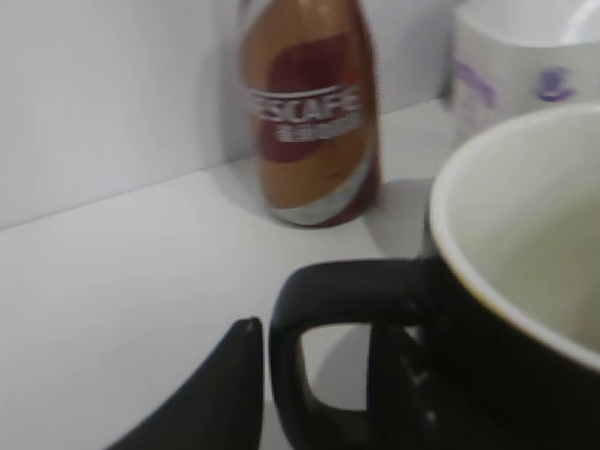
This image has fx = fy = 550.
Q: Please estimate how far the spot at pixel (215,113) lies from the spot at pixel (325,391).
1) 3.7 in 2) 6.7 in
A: 2)
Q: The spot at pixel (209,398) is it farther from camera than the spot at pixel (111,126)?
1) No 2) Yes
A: 1)
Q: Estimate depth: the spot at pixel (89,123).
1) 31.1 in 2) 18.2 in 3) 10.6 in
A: 3)
